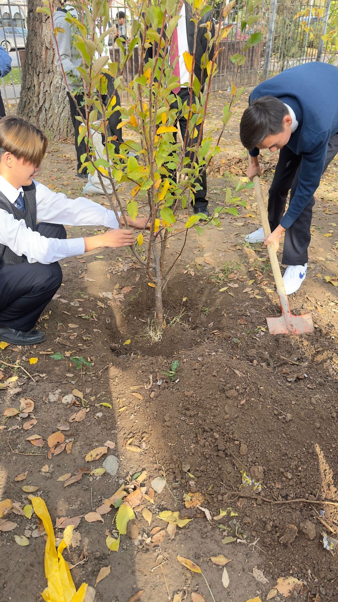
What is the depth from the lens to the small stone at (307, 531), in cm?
182.4
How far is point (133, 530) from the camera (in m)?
1.809
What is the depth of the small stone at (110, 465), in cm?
204.3
